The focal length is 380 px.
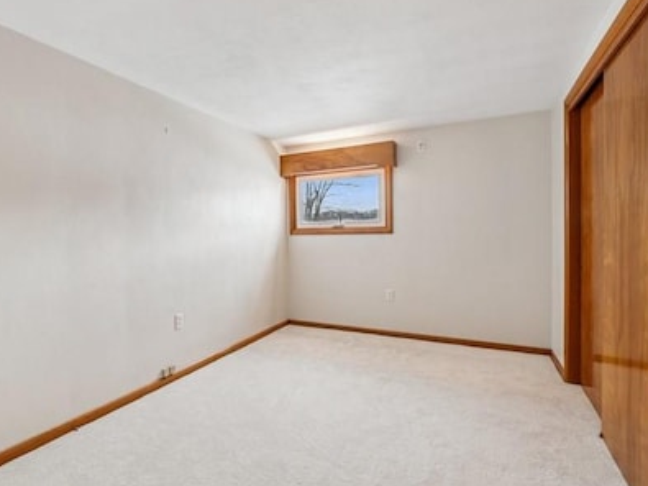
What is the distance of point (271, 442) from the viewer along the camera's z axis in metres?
2.11

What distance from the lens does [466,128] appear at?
378cm

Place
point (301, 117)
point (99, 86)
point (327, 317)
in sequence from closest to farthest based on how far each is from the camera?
1. point (99, 86)
2. point (301, 117)
3. point (327, 317)

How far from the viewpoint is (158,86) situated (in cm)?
256

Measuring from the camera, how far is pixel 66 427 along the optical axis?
2065 mm

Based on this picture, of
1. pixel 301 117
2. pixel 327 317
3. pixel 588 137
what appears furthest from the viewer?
pixel 327 317

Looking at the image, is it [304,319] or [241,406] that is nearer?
[241,406]

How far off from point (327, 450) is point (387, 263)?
92.5 inches

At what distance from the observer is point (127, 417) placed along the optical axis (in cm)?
228

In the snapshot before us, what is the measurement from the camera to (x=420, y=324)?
4.06m

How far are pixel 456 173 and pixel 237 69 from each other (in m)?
2.40

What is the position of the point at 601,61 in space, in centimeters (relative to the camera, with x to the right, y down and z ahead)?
(136, -92, 205)

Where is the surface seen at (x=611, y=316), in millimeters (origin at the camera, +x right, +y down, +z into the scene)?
(1399, 350, 2126)

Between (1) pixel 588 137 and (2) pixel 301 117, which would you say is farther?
(2) pixel 301 117

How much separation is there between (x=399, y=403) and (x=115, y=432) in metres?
1.75

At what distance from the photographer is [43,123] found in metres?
1.91

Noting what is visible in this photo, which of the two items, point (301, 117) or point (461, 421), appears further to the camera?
point (301, 117)

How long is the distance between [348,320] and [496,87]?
2.66m

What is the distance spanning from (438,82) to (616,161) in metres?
1.22

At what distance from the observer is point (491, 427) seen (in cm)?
237

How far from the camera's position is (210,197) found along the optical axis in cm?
328

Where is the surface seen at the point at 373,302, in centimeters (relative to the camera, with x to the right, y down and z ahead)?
(48, 62, 424)

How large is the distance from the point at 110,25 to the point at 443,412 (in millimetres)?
2892
